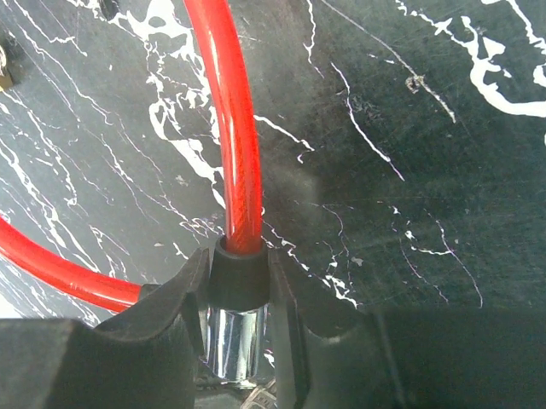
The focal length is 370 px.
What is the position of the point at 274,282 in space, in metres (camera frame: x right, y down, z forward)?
(0.000, 0.025, 0.117)

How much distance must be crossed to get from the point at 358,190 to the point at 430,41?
64mm

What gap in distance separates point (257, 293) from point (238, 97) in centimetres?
7.0

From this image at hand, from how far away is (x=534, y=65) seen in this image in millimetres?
114

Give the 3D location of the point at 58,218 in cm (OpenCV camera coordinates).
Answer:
(-18.8, 1.2, 31.0)

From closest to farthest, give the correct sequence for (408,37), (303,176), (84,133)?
(408,37) < (303,176) < (84,133)

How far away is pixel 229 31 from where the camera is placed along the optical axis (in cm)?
11.0

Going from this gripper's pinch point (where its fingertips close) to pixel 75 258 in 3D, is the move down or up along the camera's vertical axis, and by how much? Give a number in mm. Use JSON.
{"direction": "down", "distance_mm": 33}

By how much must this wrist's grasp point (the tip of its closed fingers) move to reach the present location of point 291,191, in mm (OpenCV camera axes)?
(27, -25, 32)

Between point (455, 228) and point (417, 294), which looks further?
point (417, 294)

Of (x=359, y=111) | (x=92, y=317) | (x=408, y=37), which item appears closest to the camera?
(x=408, y=37)

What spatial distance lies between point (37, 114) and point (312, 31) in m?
0.202

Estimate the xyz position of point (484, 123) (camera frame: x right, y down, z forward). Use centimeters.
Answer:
(7.0, -2.7, 12.8)

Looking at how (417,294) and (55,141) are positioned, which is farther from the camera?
(55,141)

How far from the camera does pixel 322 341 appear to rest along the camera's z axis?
1.89 inches

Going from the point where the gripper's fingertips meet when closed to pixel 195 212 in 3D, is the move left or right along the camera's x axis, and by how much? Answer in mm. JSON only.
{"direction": "left", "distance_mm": 29}

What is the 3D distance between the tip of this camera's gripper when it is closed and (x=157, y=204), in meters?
0.104

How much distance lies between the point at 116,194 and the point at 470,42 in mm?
219

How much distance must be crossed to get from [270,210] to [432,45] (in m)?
0.104

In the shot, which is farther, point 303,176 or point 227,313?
point 303,176

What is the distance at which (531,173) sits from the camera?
13.0 centimetres

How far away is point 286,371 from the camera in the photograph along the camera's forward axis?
9.1 cm

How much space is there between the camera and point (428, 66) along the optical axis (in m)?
0.126

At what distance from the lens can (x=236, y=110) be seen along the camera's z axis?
11.5 centimetres

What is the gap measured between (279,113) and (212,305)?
84mm

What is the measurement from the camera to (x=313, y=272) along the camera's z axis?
205 mm

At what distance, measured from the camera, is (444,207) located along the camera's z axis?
151 millimetres
